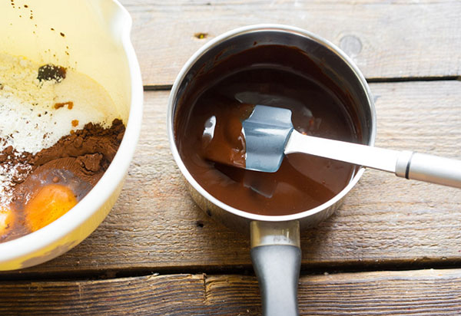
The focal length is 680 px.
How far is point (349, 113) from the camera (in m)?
0.554
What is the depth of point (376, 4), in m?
0.614
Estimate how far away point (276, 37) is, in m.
0.540
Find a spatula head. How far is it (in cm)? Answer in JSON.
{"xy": [266, 137], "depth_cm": 52.1}
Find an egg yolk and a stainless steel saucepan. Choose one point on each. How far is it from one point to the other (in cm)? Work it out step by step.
Egg yolk: pixel (48, 205), depth ≈ 52.3 cm
Stainless steel saucepan: pixel (260, 227), depth ≈ 48.8 cm
Offset in the image plane ≈ 16.1 cm
Depth offset = 52.3 − 48.8 = 3.5 cm
Distance = √(offset in the image plane² + depth offset²) = √(16.1² + 3.5²) = 16.5 cm
